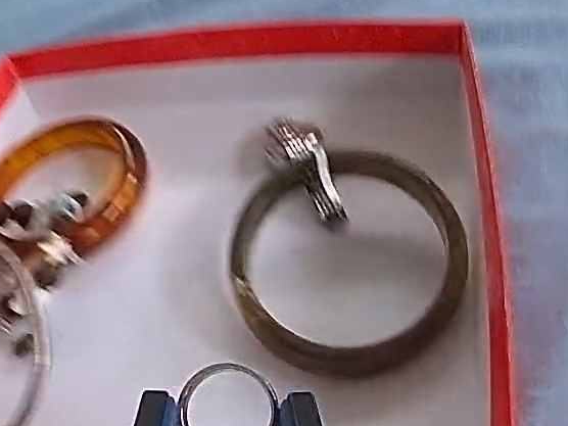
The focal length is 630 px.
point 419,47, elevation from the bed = 2.3 centimeters
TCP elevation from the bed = 4.3 centimeters
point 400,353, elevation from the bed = 0.0 centimeters
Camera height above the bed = 16.6 centimeters
